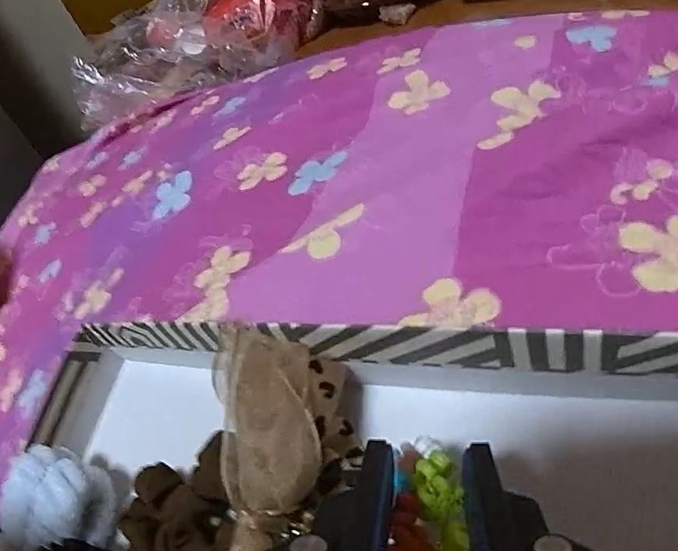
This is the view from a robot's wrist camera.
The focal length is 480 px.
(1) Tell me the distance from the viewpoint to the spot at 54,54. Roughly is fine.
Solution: It's roughly 46 in from the lens.
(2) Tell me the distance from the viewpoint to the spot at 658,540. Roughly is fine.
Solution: It's roughly 4 in from the lens.
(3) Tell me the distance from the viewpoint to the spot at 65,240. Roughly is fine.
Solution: It's roughly 18 in from the lens.
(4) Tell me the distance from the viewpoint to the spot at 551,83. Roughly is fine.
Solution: It's roughly 10 in from the lens.
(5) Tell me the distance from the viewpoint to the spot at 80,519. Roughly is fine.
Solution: It's roughly 6 in from the lens.
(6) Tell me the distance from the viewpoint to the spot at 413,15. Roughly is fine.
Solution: It's roughly 22 in from the lens.
